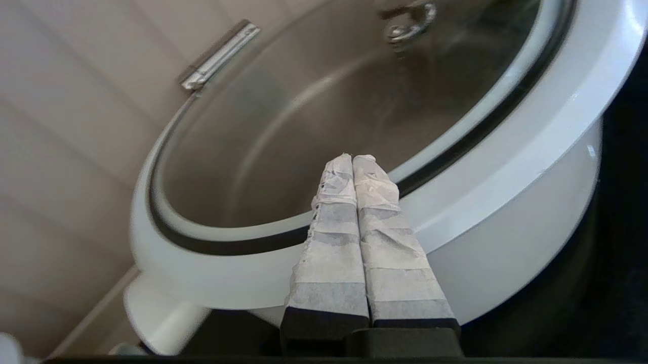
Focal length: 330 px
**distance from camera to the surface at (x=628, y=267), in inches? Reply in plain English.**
The depth of the surface at (x=628, y=267) is 7.2 in.

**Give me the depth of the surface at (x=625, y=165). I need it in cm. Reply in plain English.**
From where the picture was taken, the surface at (x=625, y=165) is about 21.4 cm away.

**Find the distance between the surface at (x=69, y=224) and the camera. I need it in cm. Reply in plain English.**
The range from the camera to the surface at (x=69, y=224) is 36.3 cm.

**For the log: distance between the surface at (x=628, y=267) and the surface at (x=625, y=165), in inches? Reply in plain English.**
Taking depth into account, the surface at (x=628, y=267) and the surface at (x=625, y=165) are 2.8 in apart.

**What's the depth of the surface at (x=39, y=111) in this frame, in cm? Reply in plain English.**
The surface at (x=39, y=111) lies at roughly 32.0 cm from the camera.

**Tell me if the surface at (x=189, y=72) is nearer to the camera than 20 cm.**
No.

